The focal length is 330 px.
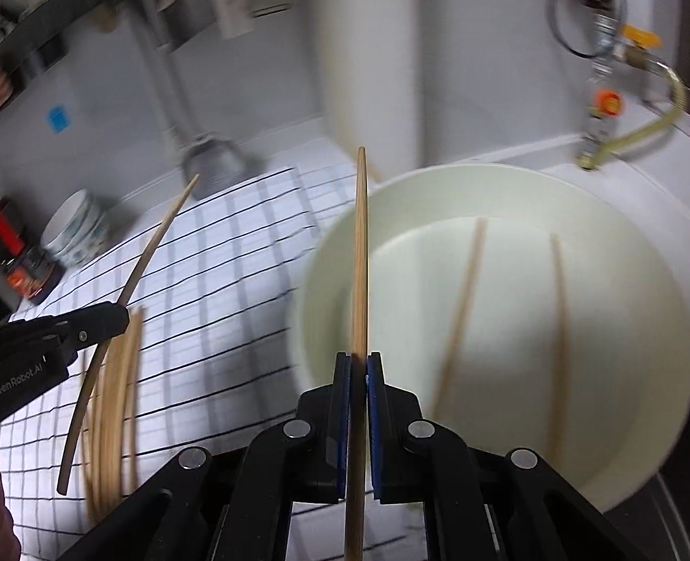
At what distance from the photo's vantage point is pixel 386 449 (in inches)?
2.77

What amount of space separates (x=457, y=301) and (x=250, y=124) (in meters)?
0.439

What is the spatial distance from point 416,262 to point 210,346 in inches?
8.23

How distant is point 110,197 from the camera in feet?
1.538

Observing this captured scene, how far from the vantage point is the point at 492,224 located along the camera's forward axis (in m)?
0.299

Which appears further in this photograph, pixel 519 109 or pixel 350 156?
pixel 350 156

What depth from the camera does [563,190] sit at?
0.251 meters

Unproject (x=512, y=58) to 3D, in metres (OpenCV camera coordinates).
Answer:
(0.183, -0.249, 0.270)

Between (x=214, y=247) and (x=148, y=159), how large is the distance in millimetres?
244

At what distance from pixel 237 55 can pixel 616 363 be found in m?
0.589

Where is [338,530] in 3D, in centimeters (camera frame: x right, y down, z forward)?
(-0.6, 16.8, 17.6)

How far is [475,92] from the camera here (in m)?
0.293

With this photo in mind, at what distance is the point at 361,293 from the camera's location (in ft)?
0.469

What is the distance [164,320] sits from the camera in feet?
1.074

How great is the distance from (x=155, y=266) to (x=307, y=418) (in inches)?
15.63

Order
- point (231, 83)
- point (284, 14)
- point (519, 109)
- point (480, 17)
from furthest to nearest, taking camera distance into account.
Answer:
1. point (231, 83)
2. point (284, 14)
3. point (519, 109)
4. point (480, 17)

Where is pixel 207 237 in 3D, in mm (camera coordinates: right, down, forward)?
(-179, -57, 401)

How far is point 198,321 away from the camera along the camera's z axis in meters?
0.319

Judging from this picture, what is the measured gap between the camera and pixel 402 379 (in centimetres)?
22.1

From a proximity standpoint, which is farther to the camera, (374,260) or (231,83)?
(231,83)

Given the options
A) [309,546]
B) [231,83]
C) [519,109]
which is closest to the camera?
[309,546]

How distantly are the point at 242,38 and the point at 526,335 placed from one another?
519 mm
